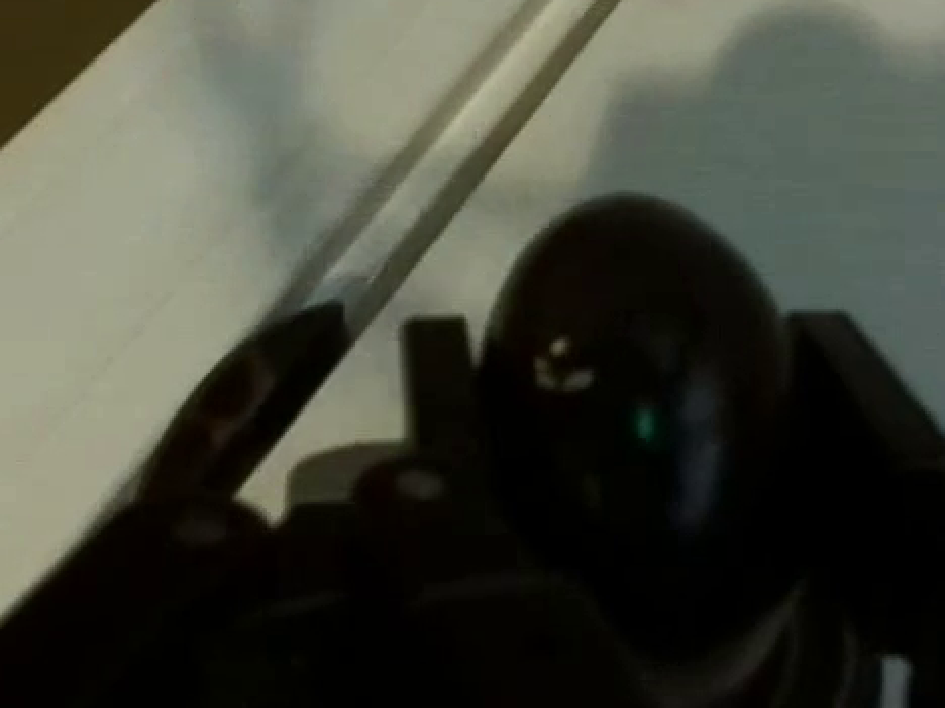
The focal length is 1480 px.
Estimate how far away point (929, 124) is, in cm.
24.5
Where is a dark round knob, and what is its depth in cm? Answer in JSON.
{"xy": [639, 341], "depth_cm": 15.3}
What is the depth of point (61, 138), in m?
0.279
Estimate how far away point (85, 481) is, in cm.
23.1
